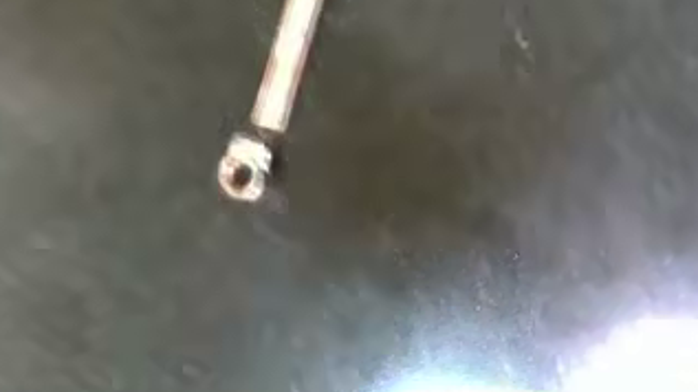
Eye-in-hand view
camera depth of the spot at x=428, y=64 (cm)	29.9
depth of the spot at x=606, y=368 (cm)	27.7
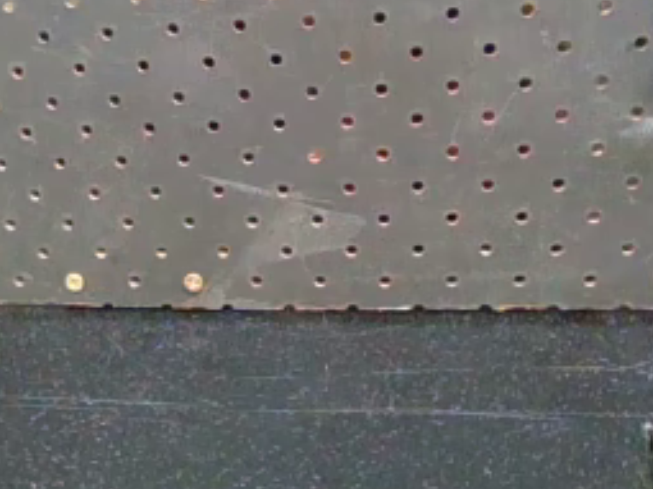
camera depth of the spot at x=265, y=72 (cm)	30.9
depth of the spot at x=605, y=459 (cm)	28.5
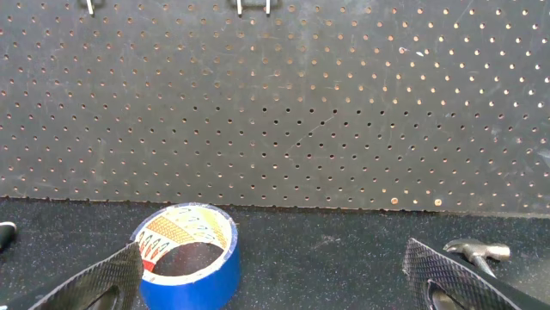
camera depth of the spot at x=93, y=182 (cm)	34.6
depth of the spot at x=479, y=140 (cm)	30.2
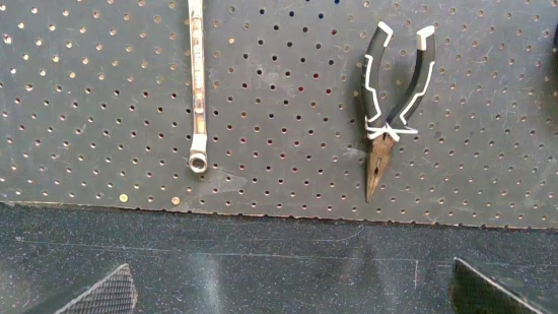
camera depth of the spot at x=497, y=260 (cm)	30.7
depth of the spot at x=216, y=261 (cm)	28.5
